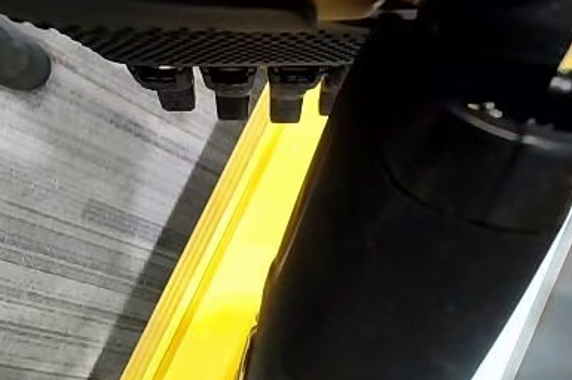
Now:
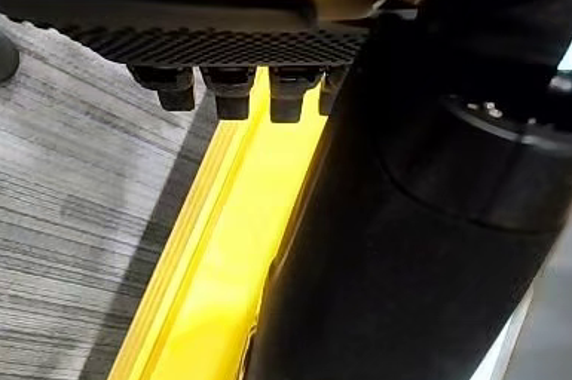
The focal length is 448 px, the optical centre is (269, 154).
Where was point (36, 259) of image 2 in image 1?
[56, 259]
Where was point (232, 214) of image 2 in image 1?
[247, 227]
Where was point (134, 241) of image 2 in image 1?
[149, 246]
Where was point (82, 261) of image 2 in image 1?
[99, 263]
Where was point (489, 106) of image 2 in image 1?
on the gripper
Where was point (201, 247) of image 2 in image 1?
[216, 257]
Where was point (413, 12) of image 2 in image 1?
on the gripper
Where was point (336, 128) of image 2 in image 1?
on the gripper
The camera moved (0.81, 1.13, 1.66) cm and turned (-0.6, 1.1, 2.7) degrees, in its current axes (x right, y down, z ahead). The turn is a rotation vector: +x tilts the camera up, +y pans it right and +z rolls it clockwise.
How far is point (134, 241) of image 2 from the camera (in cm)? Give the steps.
In image 1: (149, 246)
Lens distortion: small
Corrected for the turn = (149, 246) rotated by (0.6, -1.1, -2.7) degrees = (144, 247)
Shift in x = 144 - 134 = 10 px
Pixels from centre = 144 - 269 = -125 px
Depth = (focal length * move right - pixels from centre * move ahead) / shift = (448 * 0.81 - (-125) * 1.66) / 10 = (362.88 - (-207.5)) / 10 = 570.38 / 10 = 57.0 cm
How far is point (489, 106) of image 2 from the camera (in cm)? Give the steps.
In image 1: it moves with the camera, so can't triangulate
Estimated depth ≈ 5.6 cm
